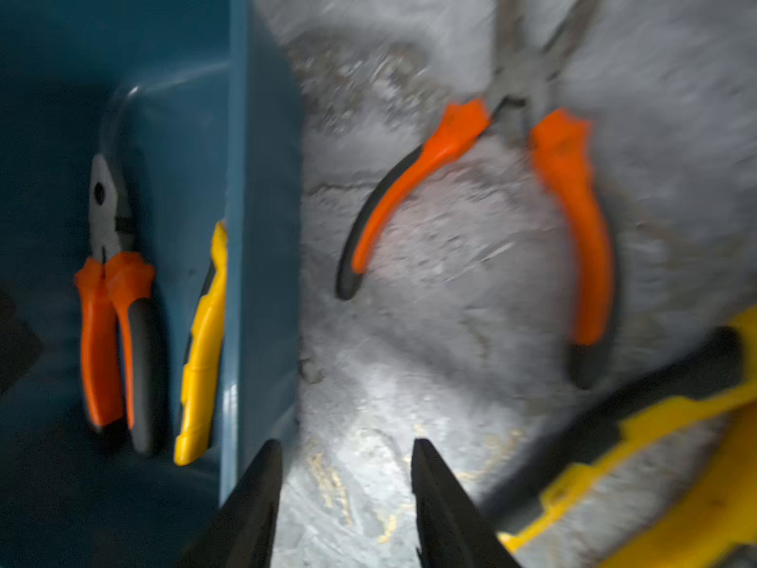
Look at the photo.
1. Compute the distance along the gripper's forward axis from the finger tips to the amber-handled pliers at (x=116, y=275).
about 98 mm
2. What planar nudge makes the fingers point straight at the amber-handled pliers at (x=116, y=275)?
left by 134 mm, up by 9 mm
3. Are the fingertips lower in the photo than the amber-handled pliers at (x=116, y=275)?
yes
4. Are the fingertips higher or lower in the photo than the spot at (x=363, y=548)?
higher
